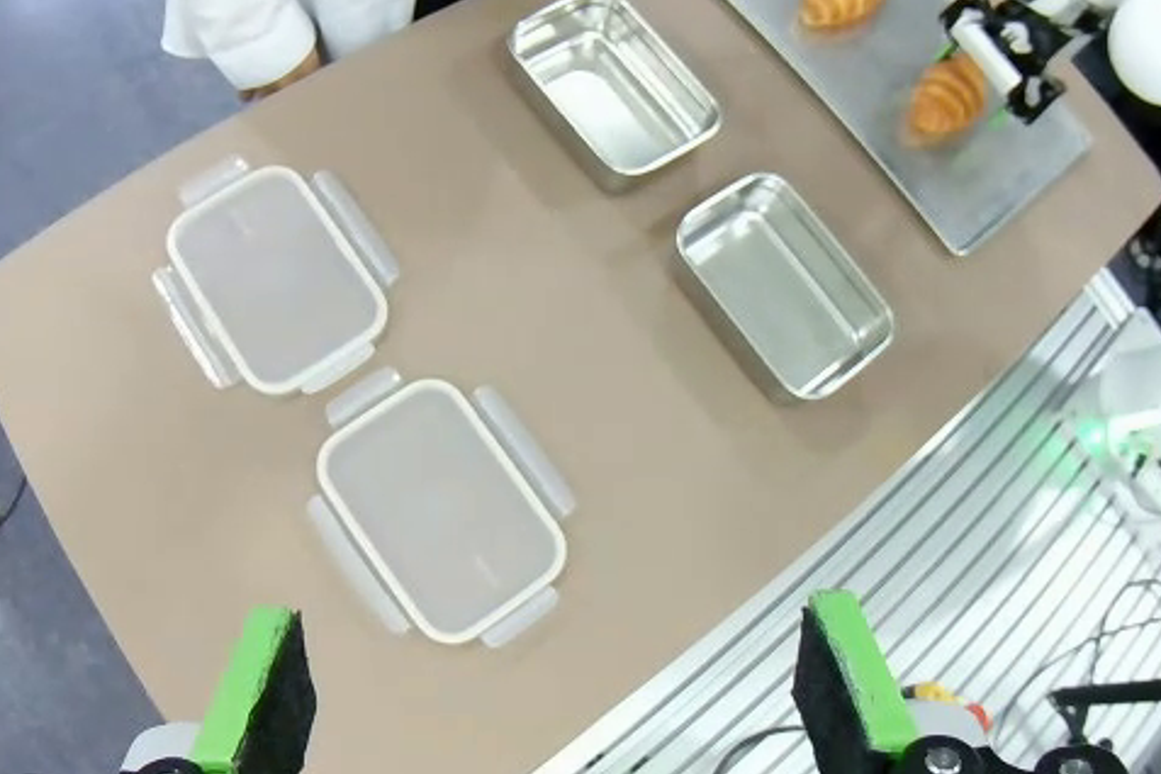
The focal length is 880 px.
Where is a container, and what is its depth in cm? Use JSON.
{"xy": [617, 91], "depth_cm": 80.3}
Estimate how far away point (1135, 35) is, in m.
0.56
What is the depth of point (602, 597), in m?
0.66
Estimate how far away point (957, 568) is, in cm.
85.9
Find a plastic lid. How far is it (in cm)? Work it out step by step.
Pixel: (427, 492)
Edge pixels: (369, 411), (510, 609)
Span in pixels = √((510 - 369)² + (609 - 411)²) = 243 px
Physical span ≈ 18.7 cm
Depth = focal length · physical span / span in pixels = 880 · 18.7 / 243 = 67.7 cm
